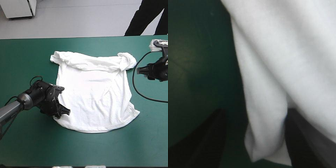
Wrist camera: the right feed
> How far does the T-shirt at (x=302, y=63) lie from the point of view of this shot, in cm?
I'd say 9.6 centimetres.
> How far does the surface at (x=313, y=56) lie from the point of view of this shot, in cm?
I'd say 9.6 centimetres.
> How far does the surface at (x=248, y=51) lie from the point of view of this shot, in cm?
I'd say 9.6 centimetres.
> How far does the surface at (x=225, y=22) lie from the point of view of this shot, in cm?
I'd say 9.7 centimetres.
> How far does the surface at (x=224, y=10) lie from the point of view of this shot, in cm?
I'd say 9.5 centimetres.
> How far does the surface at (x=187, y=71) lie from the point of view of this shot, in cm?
I'd say 10.9 centimetres.
